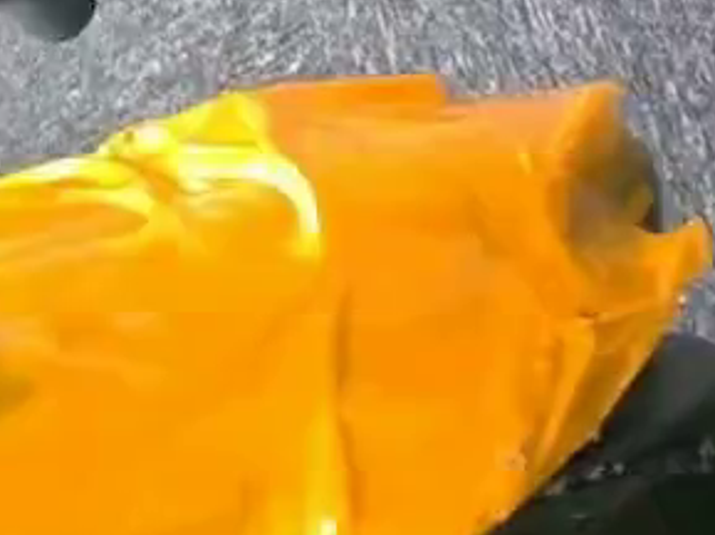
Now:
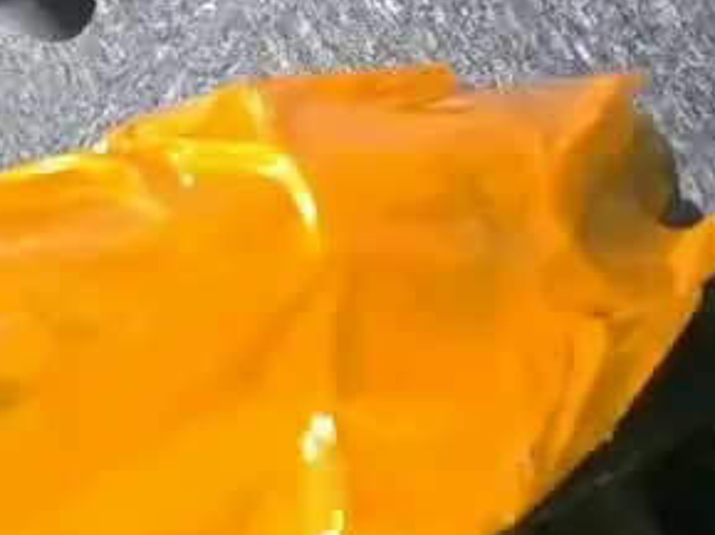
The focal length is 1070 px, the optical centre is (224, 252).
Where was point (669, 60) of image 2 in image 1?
[703, 10]
